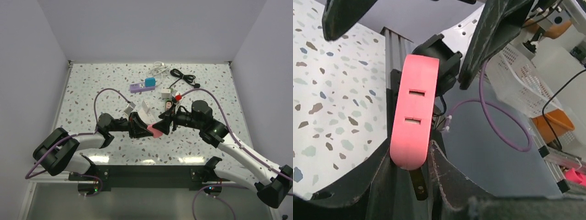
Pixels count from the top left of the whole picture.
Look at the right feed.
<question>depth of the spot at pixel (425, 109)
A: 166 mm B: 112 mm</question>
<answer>B</answer>
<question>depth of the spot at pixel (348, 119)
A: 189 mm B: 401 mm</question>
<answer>B</answer>
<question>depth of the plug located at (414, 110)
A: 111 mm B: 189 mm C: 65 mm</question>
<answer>A</answer>
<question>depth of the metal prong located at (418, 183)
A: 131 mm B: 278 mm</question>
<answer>A</answer>
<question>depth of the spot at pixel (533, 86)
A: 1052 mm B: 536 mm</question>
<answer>A</answer>
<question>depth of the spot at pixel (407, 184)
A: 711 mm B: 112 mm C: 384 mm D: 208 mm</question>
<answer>C</answer>
